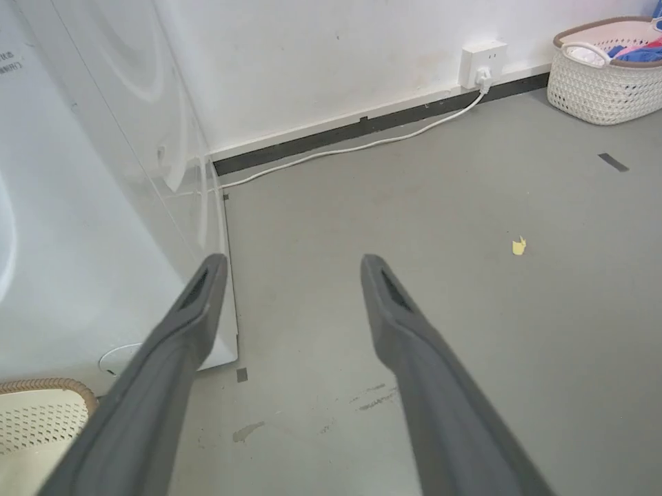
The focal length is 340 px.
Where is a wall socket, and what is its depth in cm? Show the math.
Pixel: (483, 54)
Opposite edges: (460, 63), (503, 65)
Size in the image = √((503 - 460)² + (65 - 63)²) = 43 px
Actual size ≈ 10.4 cm
Distance from the camera = focal length · actual size / size in the image = 340 · 10.4 / 43 = 82.2 cm
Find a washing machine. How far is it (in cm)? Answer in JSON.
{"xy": [36, 211], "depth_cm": 26.2}
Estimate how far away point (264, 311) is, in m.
0.591
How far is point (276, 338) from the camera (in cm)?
54.9
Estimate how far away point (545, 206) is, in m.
0.628
